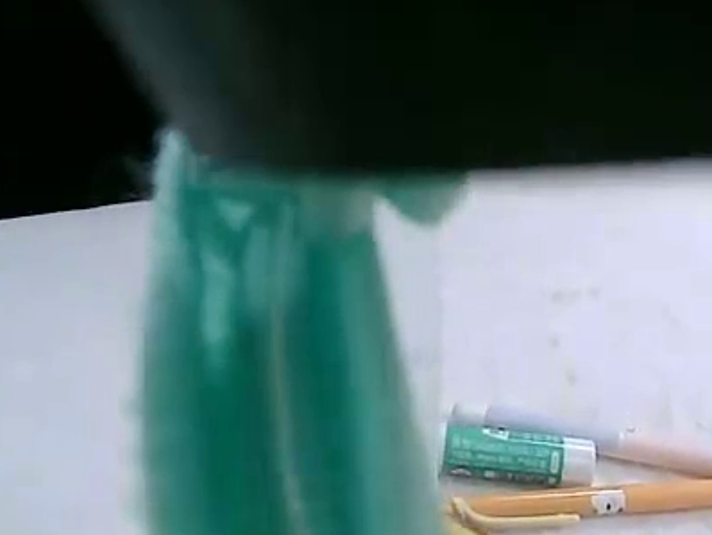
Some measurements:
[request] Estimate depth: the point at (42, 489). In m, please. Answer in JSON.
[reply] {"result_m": 0.318}
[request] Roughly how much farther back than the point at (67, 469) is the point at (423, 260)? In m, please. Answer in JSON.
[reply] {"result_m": 0.118}
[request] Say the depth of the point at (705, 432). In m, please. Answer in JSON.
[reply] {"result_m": 0.337}
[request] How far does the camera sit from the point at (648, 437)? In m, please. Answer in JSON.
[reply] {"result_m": 0.336}
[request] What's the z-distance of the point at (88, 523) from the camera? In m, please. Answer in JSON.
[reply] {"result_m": 0.305}
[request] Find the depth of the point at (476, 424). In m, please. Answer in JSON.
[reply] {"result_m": 0.340}
